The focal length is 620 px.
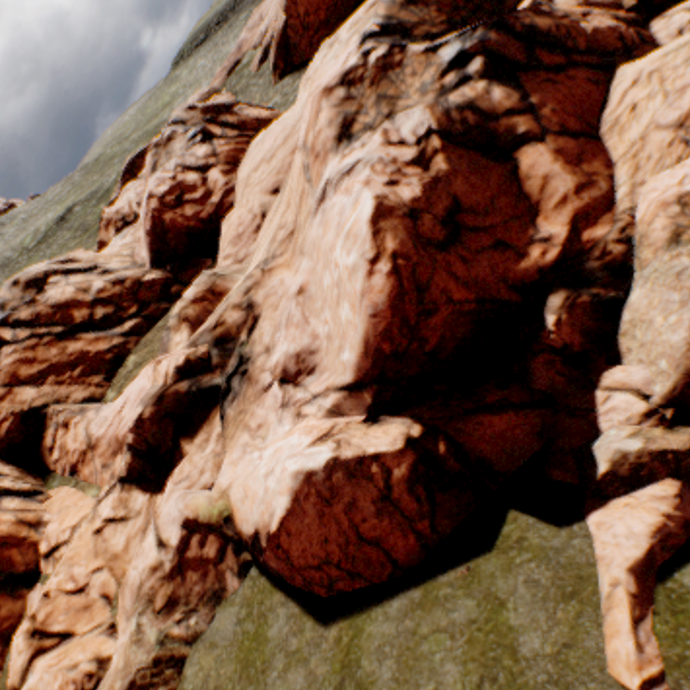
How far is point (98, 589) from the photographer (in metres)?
19.7

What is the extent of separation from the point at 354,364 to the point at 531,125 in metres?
7.22

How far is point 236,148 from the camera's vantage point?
128ft

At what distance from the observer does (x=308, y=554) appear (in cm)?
1447

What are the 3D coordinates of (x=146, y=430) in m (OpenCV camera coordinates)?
(-7.35, 3.15, 21.80)

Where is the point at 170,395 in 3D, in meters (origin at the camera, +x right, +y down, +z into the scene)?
(-6.51, 1.88, 22.04)

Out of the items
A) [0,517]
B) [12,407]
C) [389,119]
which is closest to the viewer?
[389,119]

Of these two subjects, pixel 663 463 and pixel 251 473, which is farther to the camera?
pixel 251 473

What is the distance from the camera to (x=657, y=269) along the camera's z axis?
13.4 meters

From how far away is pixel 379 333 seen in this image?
14.7 metres

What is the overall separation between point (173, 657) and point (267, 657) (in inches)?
128

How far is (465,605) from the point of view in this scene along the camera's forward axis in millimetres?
12484

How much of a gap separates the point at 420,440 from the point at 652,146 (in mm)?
8090

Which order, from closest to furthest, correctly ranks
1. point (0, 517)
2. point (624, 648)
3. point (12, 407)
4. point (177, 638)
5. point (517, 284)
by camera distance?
point (624, 648) → point (517, 284) → point (177, 638) → point (0, 517) → point (12, 407)

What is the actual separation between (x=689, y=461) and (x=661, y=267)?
391 centimetres

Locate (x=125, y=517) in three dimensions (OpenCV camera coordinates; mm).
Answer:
(-8197, 6420, 21684)

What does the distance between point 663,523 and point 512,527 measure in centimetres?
280

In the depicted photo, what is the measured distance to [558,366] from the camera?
14.3m

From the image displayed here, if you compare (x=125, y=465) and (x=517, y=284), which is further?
(x=125, y=465)

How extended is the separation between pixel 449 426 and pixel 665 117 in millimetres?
7960

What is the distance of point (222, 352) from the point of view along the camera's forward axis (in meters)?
22.3

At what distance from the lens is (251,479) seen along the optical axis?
16.4 m

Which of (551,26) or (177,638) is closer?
(177,638)
